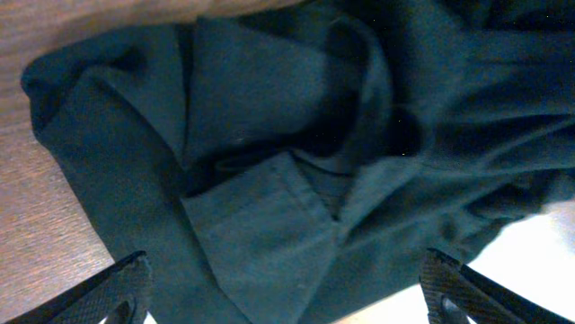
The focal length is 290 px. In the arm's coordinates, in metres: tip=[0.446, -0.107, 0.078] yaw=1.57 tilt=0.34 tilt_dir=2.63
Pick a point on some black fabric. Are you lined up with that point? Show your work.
Black fabric: pixel (300, 142)
Going straight down, the gripper lands at: (264, 201)
Error right in the image ~ 0.019 m
Error up in the image ~ 0.034 m
Image right, in the arm's axes = (cos(yaw), sin(yaw)) = (cos(1.57), sin(1.57)) = (0.001, 1.000)
Image up, in the arm's axes = (-sin(yaw), cos(yaw)) = (-1.000, 0.001)
Move = error right * image right + error up * image up = 0.019 * (0.001, 1.000) + 0.034 * (-1.000, 0.001) = (-0.034, 0.019) m
Goal = tip + move = (0.446, -0.107) + (-0.034, 0.019) = (0.412, -0.088) m
Length of the move = sqrt((-0.034)**2 + 0.019**2) = 0.039 m
Lined up (within 0.02 m)? 0.039 >= 0.02, so no
